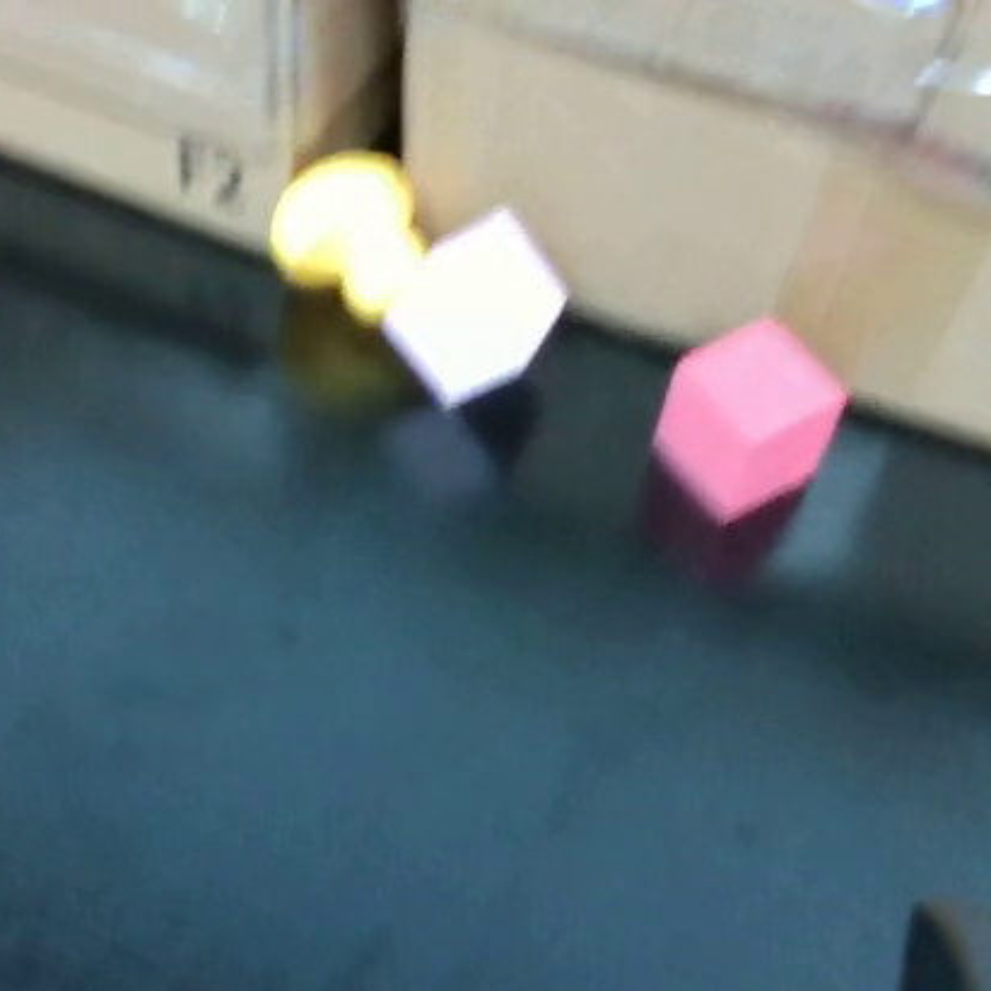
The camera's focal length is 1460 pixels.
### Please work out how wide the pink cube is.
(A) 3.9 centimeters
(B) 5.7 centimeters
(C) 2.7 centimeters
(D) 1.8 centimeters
(B)

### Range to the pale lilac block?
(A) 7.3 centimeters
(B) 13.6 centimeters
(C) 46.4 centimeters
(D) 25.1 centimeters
(C)

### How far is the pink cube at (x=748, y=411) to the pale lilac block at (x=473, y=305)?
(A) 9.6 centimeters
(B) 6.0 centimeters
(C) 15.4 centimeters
(A)

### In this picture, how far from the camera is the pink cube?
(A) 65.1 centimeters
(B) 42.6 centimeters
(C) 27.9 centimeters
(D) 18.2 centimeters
(B)

